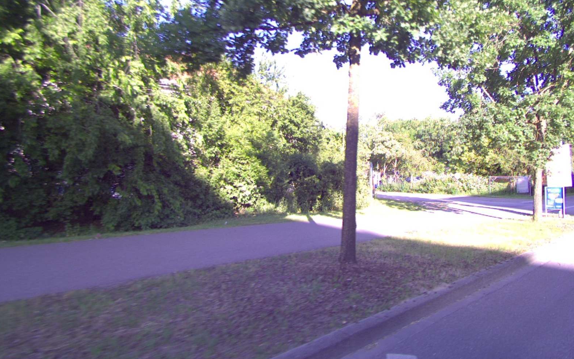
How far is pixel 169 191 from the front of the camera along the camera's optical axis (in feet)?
38.8

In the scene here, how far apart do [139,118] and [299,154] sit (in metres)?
7.53

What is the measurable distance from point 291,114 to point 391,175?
35805 mm

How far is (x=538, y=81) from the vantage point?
1147 centimetres

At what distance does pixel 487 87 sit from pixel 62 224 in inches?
632

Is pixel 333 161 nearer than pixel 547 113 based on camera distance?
No

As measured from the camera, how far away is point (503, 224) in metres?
10.9

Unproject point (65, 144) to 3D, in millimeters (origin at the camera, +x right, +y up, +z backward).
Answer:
(-5556, 853, -9324)

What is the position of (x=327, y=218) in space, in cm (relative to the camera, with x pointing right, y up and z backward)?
(132, -120, -1156)

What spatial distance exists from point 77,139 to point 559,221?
14.0 meters

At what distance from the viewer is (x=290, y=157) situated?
643 inches

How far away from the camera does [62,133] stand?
9.30 metres

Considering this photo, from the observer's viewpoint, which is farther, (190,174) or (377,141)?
(377,141)

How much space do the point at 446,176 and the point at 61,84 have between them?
3523cm

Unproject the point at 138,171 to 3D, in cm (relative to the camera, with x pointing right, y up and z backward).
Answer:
(-393, 21, -977)

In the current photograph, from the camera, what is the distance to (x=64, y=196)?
1004cm

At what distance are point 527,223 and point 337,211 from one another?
6.27 m

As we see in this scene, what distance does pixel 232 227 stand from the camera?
29.8ft

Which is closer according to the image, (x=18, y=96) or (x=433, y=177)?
(x=18, y=96)

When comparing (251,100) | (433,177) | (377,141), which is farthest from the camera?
(377,141)

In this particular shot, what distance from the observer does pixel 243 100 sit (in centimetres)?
1651

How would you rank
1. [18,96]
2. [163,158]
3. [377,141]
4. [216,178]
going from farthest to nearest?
[377,141] > [216,178] > [163,158] > [18,96]

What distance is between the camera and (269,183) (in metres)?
14.5
